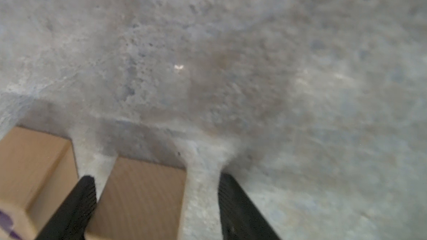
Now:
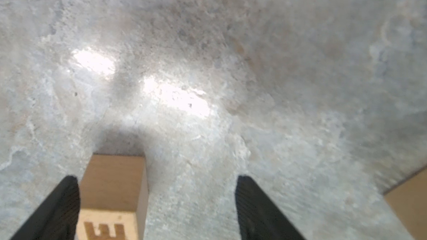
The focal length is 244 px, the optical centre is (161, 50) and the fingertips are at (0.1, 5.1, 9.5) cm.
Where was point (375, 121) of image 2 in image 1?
out of view
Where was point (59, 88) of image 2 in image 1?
[157, 150]
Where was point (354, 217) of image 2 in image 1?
out of view
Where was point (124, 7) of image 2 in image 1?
[214, 37]
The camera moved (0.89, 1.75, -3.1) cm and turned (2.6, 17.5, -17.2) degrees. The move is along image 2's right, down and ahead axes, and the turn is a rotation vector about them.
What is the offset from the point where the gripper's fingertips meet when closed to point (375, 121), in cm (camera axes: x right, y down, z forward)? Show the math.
Match in image 1: out of view, so can't triangulate
Depth ~ 10.8 cm
Right of the camera = (x - centre x) * depth / focal length = (375 - 161) * 10.8 / 244 = 9.5 cm
Down from the camera = (y - centre y) * depth / focal length = (121 - 50) * 10.8 / 244 = 3.1 cm
From the fingertips = (right, down, depth) - fingertips = (9.5, 3.1, 10.8) - (0.1, 5.1, 9.5) = (9.4, -2.0, 1.3) cm
Between the fingers? no
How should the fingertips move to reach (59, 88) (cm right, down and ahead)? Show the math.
Match in image 1: (157, 150)
Lens distortion: small
With the camera's turn undone = (157, 150) rotated by (-2.6, -17.5, 17.2) degrees = (45, 153)
Parallax in y = 153 - 88 = 65 px
Pixels from centre = 153 - 50 = 103 px
Depth = (focal length * move down - pixels from centre * move ahead) / parallax = (244 * 1.75 - 103 * (-3.1)) / 65 = (427 - (-319.3)) / 65 = 746.3 / 65 = 11.5 cm
Right of the camera = (x - centre x) * depth / focal length = (59 - 161) * 11.5 / 244 = -4.8 cm
Down from the camera = (y - centre y) * depth / focal length = (88 - 50) * 11.5 / 244 = 1.8 cm
From the fingertips = (right, down, depth) - fingertips = (-4.8, 1.8, 11.5) - (0.1, 5.1, 9.5) = (-4.9, -3.3, 2.0) cm
Between the fingers? no
